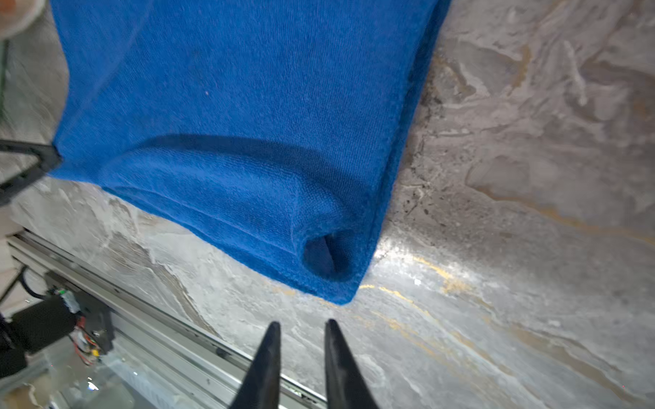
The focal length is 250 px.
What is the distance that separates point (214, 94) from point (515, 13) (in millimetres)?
148

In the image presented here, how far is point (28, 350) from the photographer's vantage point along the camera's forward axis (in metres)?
0.284

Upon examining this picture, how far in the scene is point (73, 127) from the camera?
7.37 inches

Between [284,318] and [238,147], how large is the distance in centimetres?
12.3

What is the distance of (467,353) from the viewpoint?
139 millimetres

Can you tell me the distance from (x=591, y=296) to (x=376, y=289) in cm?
8.8

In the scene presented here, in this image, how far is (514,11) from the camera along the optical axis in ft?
0.321

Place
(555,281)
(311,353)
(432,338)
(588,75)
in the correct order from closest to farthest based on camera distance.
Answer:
(588,75)
(555,281)
(432,338)
(311,353)

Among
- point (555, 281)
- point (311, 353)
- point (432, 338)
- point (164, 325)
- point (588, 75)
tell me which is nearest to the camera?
point (588, 75)

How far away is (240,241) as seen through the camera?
0.550ft

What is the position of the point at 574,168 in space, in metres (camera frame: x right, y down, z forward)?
(0.094, -0.013, 0.104)

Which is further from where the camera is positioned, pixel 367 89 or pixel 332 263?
pixel 332 263

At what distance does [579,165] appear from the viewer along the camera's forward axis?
0.103 m

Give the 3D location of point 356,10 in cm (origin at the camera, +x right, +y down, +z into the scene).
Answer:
(1.2, -8.2, 10.8)

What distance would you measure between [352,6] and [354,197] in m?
0.084

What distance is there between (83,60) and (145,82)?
81 millimetres

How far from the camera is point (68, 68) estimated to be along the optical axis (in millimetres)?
185

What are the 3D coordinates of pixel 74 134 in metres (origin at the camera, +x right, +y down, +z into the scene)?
(-0.219, -0.057, 0.188)

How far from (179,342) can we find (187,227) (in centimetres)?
15.2

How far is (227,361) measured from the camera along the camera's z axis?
23.3 centimetres

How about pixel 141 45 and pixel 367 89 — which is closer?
pixel 367 89

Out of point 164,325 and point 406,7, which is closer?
point 406,7

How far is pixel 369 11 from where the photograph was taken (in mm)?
108
